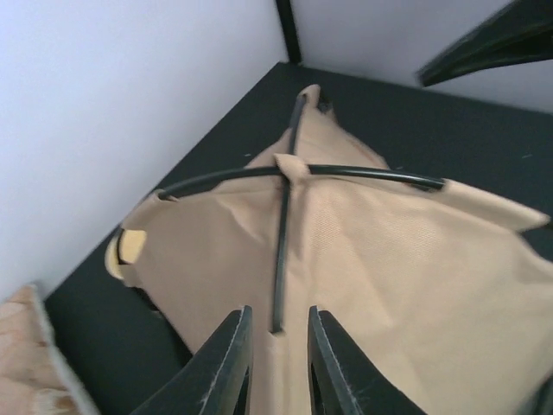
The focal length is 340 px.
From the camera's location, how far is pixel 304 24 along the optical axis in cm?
83.4

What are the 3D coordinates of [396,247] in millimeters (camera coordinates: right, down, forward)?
(73, 23, 209)

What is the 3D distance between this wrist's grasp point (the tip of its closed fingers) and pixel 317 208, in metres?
0.111

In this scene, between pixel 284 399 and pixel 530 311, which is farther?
pixel 530 311

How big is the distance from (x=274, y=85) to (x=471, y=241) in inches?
28.33

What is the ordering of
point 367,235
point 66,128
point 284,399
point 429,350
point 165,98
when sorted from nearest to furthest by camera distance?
point 284,399 → point 367,235 → point 429,350 → point 66,128 → point 165,98

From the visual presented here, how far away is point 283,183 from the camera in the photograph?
0.666 feet

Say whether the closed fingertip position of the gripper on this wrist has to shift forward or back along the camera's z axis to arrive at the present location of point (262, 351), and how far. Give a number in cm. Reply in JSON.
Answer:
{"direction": "forward", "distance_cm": 7.6}

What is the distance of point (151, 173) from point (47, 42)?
29.2 centimetres

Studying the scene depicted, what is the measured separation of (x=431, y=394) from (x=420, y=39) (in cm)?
67.4

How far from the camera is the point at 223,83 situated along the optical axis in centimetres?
77.9

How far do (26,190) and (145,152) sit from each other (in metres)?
0.218

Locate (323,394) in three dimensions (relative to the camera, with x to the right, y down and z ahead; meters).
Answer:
(0.010, 0.041, 0.075)

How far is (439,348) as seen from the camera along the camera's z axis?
25.0 cm

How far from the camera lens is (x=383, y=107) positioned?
0.704 metres

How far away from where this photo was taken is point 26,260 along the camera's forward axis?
0.581 meters

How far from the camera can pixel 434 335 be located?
242 mm

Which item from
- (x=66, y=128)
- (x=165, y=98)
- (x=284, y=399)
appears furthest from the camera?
(x=165, y=98)

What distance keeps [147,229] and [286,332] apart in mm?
166

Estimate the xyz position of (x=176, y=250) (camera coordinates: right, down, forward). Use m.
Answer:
(-0.081, 0.032, 0.274)

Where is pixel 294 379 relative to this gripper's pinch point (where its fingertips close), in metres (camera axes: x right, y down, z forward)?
(0.008, 0.057, 0.085)

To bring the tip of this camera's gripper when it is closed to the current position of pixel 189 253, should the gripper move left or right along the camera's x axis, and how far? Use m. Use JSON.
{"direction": "left", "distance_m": 0.068}

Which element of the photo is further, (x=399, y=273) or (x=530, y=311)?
(x=530, y=311)

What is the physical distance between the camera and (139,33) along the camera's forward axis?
0.586 metres

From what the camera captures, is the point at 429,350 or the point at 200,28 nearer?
the point at 429,350

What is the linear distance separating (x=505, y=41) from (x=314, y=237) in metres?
0.130

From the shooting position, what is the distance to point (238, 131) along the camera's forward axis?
771 millimetres
